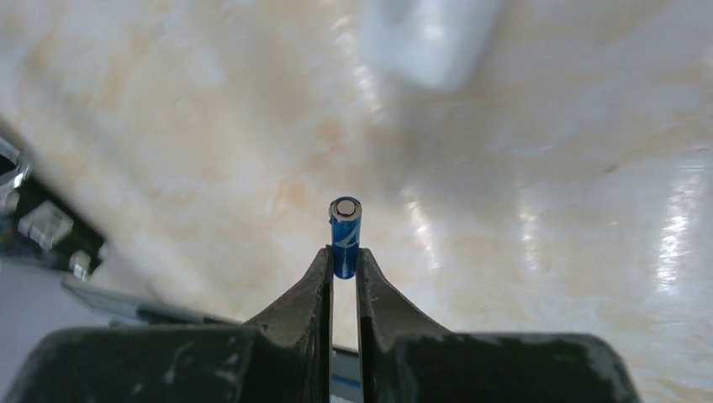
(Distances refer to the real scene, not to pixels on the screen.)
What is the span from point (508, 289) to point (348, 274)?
0.087m

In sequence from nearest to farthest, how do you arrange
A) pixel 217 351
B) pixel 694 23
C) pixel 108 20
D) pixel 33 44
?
pixel 217 351 → pixel 694 23 → pixel 108 20 → pixel 33 44

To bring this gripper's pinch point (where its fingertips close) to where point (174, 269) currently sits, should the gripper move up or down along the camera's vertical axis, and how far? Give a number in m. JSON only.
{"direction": "down", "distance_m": 0.041}

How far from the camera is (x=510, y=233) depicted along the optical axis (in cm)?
14.9

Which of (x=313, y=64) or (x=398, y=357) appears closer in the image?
(x=398, y=357)

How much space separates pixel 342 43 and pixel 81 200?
301 mm

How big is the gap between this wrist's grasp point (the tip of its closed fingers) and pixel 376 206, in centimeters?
3.0

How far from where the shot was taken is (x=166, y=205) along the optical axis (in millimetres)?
249

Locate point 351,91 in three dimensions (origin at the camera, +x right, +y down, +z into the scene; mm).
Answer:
(-2, -40, 129)

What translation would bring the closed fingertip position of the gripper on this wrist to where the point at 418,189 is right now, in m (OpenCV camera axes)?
(0.029, -0.027, 0.001)

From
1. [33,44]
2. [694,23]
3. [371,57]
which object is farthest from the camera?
[33,44]

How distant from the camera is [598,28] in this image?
89mm

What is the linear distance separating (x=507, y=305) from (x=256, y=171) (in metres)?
0.144

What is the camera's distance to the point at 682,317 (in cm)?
14.5

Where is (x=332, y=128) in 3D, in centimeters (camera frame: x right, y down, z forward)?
(-1.0, -3.0, 14.4)

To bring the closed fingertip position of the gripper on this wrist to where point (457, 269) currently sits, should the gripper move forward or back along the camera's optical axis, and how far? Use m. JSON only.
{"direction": "forward", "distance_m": 0.029}

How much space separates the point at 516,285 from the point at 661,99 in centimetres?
10.0

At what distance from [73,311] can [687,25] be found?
807mm

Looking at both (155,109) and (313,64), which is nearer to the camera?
(313,64)

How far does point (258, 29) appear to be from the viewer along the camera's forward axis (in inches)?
4.92

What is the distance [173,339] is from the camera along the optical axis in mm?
33

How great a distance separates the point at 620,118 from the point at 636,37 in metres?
0.023

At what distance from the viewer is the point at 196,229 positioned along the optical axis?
0.846ft

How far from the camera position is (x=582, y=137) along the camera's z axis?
0.109 metres

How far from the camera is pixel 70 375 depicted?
3.1 cm

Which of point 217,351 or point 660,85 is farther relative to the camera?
point 660,85

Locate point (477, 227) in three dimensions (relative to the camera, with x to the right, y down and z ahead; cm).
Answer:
(5.1, 1.0, 15.3)
